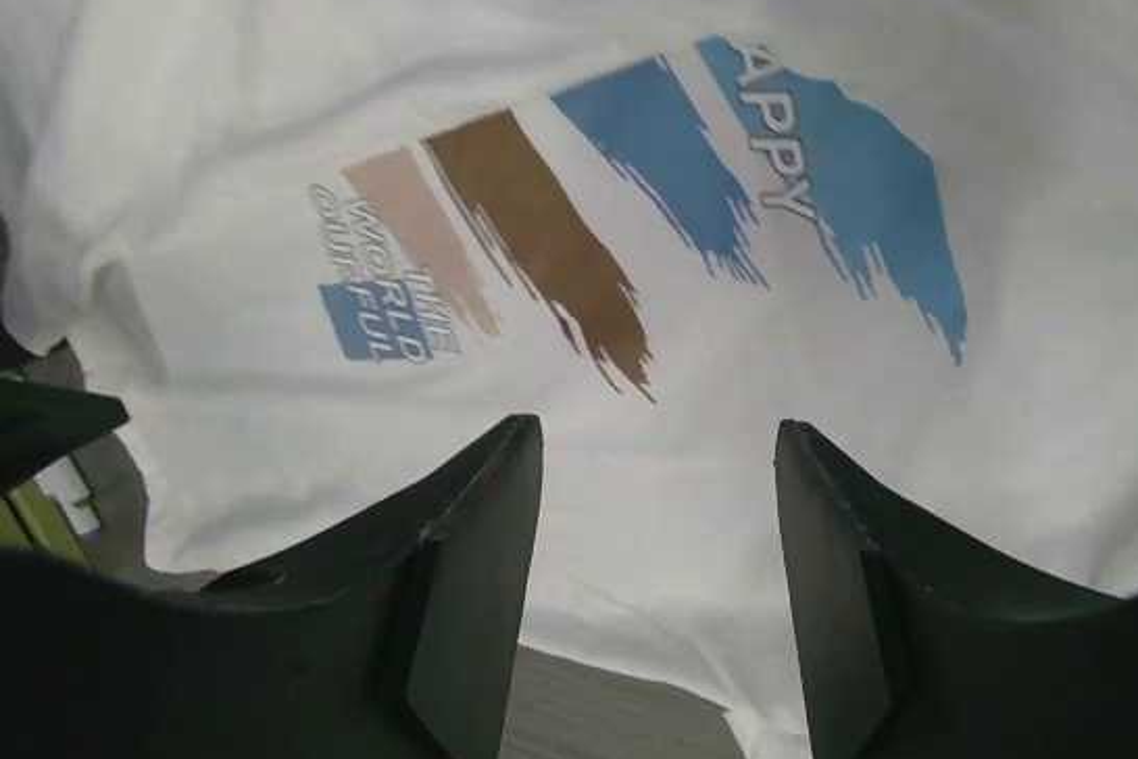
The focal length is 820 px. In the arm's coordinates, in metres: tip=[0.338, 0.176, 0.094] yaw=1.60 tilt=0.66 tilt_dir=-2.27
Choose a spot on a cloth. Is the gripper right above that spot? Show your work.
Cloth: pixel (405, 144)
Where the gripper would land: (813, 286)
Offset right in the image ≈ -0.139 m
Offset up in the image ≈ 0.020 m
Image right, in the arm's axes = (cos(yaw), sin(yaw)) = (cos(1.60), sin(1.60)) = (-0.029, 1.000)
Image up, in the arm's axes = (-sin(yaw), cos(yaw)) = (-1.000, -0.029)
Move = offset right × image right + offset up × image up = -0.139 × (-0.029, 1.000) + 0.020 × (-1.000, -0.029) = (-0.016, -0.140) m
Target = tip + move = (0.338, 0.176) + (-0.016, -0.140) = (0.322, 0.036) m
Length of the move = √((-0.016)² + (-0.140)²) = 0.141 m
Lined up (within 0.02 m)? 0.141 ≥ 0.02, so no
